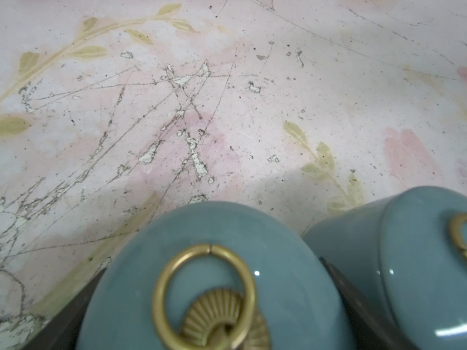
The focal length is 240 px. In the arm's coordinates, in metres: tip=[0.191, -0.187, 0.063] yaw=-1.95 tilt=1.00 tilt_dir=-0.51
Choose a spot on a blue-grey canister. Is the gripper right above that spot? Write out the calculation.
Blue-grey canister: at (279, 269)
Where the gripper would land: (216, 280)
Gap right in the image ≈ 0.012 m
Gap up in the image ≈ 0.002 m
Image right, in the arm's axes = (cos(yaw), sin(yaw)) = (cos(-1.95), sin(-1.95)) = (-0.370, -0.929)
Image up, in the arm's axes = (-sin(yaw), cos(yaw)) = (0.929, -0.370)
Move = gap right × image right + gap up × image up = 0.012 × (-0.370, -0.929) + 0.002 × (0.929, -0.370) = (-0.003, -0.012) m
New position = tip + move = (0.191, -0.187) + (-0.003, -0.012) = (0.188, -0.199) m
Length of the move = √((-0.003)² + (-0.012)²) = 0.012 m
Lined up (within 0.02 m)? 0.012 < 0.02, so yes
